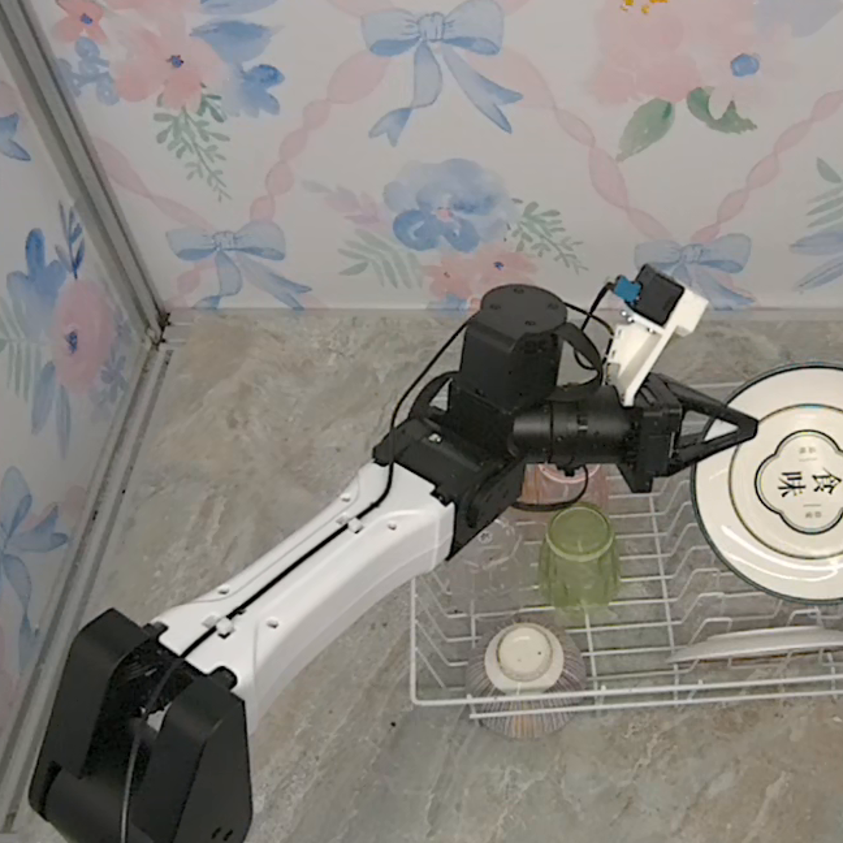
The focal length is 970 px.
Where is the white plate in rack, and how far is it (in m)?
(759, 639), 0.840 m
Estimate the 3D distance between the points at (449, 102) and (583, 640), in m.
0.58
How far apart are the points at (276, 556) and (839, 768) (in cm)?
59.0
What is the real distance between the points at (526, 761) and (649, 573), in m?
0.23
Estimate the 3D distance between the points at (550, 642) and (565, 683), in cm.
3.8
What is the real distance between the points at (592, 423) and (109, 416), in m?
0.77
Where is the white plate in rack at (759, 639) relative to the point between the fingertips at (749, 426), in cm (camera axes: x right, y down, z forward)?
3.1, 18.6, 12.0
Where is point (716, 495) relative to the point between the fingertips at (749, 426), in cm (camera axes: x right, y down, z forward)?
-2.4, 5.2, 0.5
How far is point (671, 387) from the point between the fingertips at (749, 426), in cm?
7.6
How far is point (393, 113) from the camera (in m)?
1.05
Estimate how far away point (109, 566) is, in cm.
102.1
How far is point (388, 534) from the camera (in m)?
0.55
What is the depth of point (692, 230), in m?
1.17
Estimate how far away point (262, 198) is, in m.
1.13
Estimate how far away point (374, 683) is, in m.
0.92
